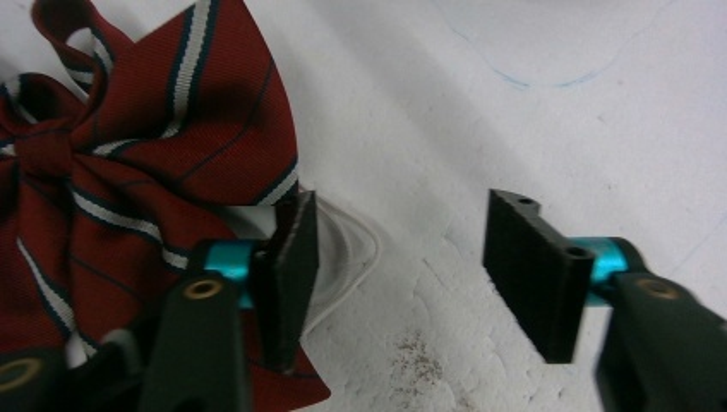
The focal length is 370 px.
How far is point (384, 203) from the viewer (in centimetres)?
12.6

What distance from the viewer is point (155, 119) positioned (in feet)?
0.324

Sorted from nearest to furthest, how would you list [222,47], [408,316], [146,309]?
[146,309] → [222,47] → [408,316]

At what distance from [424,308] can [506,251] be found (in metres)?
0.044

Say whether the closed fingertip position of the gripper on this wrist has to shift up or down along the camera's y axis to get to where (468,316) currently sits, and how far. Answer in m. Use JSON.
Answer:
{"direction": "down", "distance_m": 0.029}

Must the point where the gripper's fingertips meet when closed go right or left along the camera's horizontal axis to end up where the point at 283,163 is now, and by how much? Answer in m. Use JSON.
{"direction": "left", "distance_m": 0.031}

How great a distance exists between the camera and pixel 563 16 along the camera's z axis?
137 millimetres

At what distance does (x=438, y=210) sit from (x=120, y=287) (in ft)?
0.328

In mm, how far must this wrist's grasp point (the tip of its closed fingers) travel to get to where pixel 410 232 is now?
15

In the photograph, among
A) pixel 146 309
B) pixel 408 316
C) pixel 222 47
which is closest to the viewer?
pixel 146 309

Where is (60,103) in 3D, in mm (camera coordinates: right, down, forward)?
(-91, -31, 111)

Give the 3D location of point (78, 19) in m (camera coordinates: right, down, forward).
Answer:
(-0.087, -0.057, 0.113)

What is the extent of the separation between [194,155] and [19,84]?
0.186ft

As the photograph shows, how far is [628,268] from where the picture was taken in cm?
7.4

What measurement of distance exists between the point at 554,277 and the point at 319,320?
7.4 centimetres

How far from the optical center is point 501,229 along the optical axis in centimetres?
9.2

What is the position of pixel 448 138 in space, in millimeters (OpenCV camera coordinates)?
(30, -24, 130)

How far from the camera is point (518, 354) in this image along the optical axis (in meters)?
0.126

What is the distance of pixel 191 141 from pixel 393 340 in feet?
0.285

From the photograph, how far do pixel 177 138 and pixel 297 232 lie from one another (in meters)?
0.050

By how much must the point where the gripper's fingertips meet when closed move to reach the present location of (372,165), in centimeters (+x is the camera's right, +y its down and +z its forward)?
(-0.5, -2.2, 1.4)

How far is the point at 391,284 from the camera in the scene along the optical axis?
0.124 m

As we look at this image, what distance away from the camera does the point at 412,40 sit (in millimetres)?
131

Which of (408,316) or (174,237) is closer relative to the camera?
(174,237)

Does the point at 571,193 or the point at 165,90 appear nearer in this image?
the point at 165,90

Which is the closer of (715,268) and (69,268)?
(69,268)

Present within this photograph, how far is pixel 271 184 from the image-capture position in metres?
0.106
